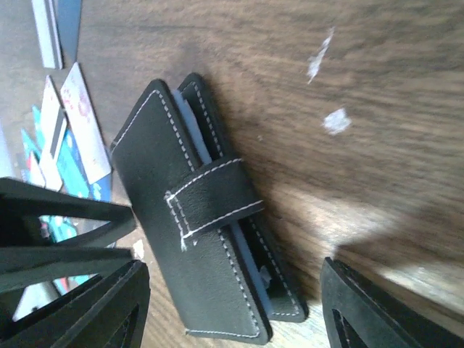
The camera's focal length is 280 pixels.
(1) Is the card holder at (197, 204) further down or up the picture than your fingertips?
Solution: up
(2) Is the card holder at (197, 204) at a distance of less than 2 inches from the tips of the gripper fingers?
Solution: yes
